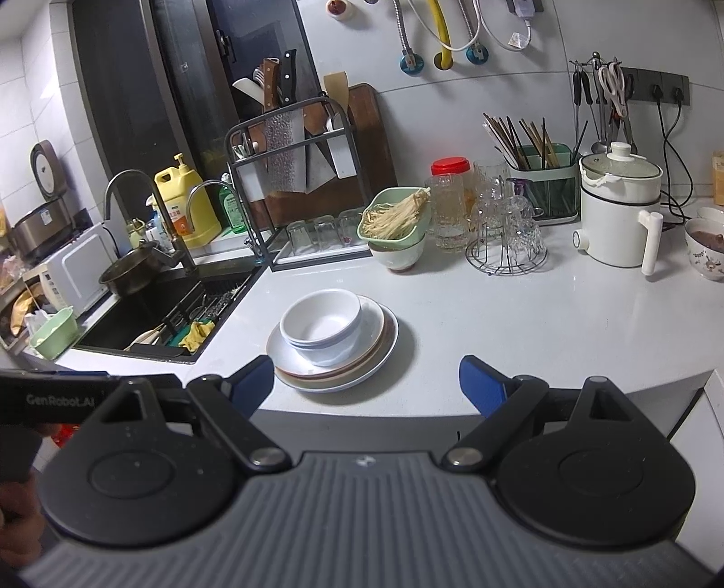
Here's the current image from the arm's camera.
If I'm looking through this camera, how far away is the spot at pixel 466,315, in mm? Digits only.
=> 517
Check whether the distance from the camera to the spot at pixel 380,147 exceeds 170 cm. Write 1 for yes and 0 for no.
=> 0
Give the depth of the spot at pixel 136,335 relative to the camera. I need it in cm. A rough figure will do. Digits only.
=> 104
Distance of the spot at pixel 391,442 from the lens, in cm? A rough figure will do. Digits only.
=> 41
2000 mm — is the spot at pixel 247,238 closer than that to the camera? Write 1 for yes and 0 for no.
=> 1
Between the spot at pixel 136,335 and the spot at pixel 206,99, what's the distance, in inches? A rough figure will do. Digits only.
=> 35
